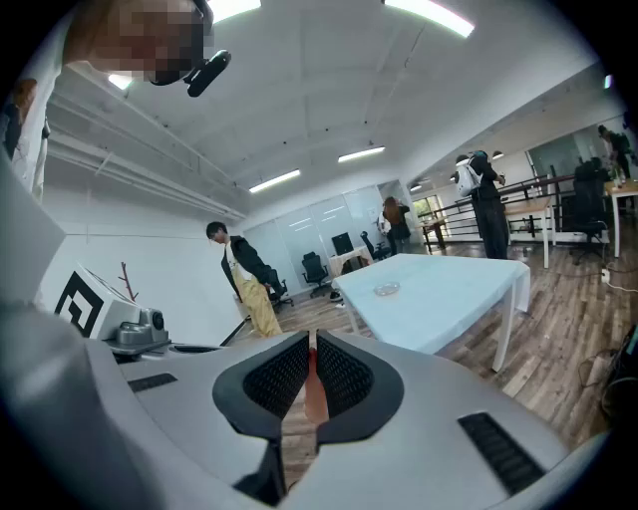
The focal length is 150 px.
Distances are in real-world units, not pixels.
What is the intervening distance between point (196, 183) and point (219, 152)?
35.59 inches

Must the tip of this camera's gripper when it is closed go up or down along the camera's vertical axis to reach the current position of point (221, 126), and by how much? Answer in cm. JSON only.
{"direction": "up", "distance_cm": 228.8}

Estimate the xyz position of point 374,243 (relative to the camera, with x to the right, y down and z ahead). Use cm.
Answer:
(164.1, -29.5, 425.9)

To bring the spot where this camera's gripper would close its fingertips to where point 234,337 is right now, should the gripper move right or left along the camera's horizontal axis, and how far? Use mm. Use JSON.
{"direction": "left", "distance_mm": 1648}

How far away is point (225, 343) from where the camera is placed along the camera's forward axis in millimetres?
2305

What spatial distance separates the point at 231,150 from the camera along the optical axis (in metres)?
2.556

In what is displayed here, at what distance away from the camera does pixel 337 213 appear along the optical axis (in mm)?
4229

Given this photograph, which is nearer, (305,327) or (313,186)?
(305,327)

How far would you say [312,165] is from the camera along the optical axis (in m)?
4.139

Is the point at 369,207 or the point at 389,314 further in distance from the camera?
the point at 369,207

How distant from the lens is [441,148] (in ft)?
7.934

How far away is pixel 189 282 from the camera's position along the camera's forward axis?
208.4 centimetres

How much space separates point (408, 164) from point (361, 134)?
1.679 m

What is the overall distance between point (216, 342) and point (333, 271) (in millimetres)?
2843

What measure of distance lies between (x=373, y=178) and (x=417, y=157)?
4.643ft

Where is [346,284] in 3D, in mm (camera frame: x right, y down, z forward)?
(228, 251, 1200)

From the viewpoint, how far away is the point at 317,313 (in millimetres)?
2527

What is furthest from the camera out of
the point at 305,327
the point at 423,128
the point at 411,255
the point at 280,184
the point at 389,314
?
the point at 280,184

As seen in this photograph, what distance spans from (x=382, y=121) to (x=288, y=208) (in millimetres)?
3449

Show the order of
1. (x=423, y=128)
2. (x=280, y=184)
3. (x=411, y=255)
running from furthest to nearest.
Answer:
1. (x=280, y=184)
2. (x=423, y=128)
3. (x=411, y=255)

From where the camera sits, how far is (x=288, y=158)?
348.2 centimetres

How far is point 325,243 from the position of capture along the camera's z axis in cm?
422.9

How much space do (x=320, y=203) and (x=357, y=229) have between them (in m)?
1.302

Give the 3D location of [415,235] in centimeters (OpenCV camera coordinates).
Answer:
(318.1, -59.3, 444.0)

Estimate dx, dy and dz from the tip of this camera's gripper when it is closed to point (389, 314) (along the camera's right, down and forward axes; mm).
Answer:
(309, 206, 476)

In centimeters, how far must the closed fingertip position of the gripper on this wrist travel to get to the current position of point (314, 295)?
361.9

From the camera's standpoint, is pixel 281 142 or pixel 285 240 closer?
pixel 281 142
